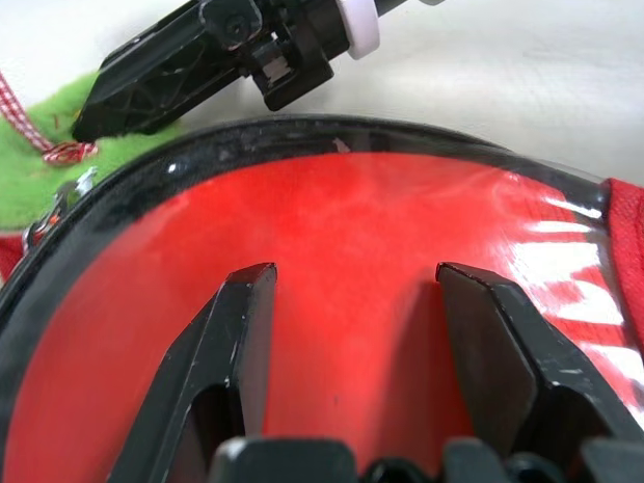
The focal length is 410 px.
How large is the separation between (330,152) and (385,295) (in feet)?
0.19

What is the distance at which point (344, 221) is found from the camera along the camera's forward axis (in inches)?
4.94

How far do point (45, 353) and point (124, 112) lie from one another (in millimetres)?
91

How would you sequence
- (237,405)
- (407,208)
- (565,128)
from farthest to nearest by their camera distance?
(565,128)
(407,208)
(237,405)

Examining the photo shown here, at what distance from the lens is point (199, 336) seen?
0.07 metres

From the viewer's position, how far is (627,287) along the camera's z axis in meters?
0.10

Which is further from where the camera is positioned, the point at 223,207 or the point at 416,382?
the point at 223,207

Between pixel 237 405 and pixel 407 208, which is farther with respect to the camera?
pixel 407 208

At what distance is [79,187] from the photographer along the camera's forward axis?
147mm

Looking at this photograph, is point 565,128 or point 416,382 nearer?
point 416,382

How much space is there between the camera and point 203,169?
0.457ft

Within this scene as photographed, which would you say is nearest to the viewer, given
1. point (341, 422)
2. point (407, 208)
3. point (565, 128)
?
point (341, 422)

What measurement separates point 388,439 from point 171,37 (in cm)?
14.4

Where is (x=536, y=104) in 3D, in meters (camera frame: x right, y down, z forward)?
(0.101, -0.065, 0.190)

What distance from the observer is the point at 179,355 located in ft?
0.22

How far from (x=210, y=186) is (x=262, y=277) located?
5.7cm

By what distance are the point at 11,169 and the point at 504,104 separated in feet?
0.70

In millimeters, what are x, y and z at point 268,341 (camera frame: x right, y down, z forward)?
(-13, 23, 96)

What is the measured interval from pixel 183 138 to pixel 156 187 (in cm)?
2.0

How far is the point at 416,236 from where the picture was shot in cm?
12.1

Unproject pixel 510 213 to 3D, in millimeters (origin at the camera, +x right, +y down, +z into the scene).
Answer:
(57, -9, 123)

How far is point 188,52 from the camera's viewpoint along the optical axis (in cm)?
14.1

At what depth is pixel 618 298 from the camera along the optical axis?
104 mm
